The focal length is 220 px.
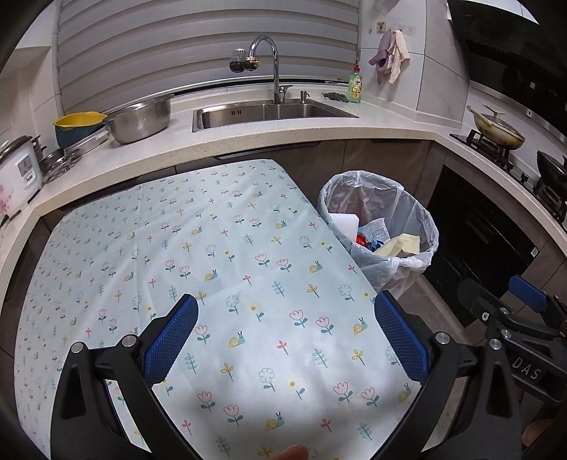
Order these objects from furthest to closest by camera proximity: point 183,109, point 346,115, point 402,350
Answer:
point 183,109 > point 346,115 > point 402,350

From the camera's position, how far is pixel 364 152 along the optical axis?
2.233ft

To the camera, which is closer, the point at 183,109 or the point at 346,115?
the point at 346,115

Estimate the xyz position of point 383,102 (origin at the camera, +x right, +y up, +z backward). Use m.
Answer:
(0.530, 0.684, -0.937)

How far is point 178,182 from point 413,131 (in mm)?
821

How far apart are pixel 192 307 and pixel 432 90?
1230 millimetres

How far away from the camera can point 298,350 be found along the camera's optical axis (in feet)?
0.659

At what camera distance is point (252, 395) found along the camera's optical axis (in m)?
0.164

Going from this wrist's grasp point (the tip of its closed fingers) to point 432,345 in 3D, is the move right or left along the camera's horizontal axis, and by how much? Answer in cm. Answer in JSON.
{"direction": "right", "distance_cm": 5.8}

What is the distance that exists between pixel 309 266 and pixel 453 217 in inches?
35.22

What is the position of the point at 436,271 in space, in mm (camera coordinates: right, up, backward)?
(807, -221, -939)

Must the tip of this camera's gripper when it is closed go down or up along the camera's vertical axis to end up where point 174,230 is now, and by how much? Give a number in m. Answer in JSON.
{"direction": "up", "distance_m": 0.034}

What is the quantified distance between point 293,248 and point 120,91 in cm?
110.1

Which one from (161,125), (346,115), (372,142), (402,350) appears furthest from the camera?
(346,115)

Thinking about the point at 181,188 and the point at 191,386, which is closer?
the point at 191,386

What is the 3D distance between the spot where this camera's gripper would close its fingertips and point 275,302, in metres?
0.125

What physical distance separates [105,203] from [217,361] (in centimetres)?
49.1

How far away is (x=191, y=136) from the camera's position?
51.2 centimetres

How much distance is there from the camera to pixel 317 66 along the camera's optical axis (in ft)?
3.115

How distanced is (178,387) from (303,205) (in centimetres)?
33.5

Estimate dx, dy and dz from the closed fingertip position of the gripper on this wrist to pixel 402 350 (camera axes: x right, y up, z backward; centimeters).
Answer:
(5.1, -1.7, 5.8)

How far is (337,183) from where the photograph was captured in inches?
17.17

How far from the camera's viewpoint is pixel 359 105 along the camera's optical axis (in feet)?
3.054

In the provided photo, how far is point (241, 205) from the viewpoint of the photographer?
1.258 feet

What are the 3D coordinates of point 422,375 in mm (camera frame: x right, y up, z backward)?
(50, -53, -53)

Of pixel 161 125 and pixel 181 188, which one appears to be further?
pixel 161 125

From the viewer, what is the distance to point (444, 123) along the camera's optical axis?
2.866 feet
